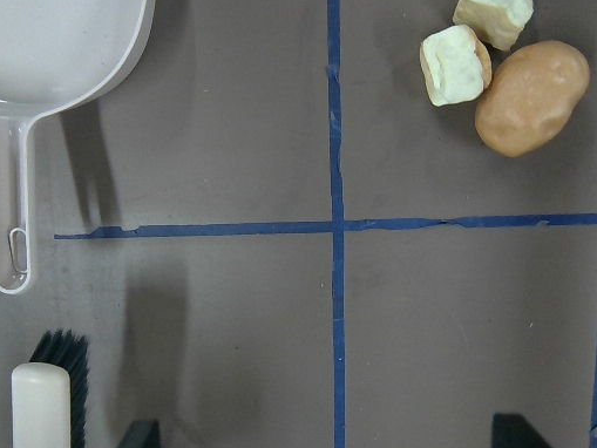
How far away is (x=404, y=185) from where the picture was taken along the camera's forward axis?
473mm

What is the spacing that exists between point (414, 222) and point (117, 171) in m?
0.261

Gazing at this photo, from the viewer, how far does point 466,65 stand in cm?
42.0

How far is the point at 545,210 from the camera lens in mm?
478

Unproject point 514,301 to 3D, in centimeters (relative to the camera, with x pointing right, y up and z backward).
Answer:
(19.1, -6.9, -48.9)

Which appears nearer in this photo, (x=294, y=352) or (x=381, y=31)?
(x=381, y=31)

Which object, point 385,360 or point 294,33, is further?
point 385,360

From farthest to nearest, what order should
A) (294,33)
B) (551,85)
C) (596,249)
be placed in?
(596,249) → (294,33) → (551,85)

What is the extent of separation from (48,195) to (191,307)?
159 millimetres

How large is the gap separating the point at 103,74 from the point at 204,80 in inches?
3.33

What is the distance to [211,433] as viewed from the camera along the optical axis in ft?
1.652

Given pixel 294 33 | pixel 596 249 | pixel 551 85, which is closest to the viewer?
pixel 551 85

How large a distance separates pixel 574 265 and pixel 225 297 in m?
0.308

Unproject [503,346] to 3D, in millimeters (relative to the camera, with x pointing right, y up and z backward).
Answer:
(184, -110, -495)

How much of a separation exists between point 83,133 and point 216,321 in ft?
0.659

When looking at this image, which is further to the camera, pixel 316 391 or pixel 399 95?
pixel 316 391

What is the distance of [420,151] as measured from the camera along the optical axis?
469 mm

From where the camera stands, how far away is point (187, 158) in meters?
0.467

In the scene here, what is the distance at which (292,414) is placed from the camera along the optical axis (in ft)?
1.646

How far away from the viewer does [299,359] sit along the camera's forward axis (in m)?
0.494

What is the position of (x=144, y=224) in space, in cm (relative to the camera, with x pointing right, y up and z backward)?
(-13.5, -0.1, -47.5)

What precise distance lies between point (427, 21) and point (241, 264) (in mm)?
257

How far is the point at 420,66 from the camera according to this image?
458mm
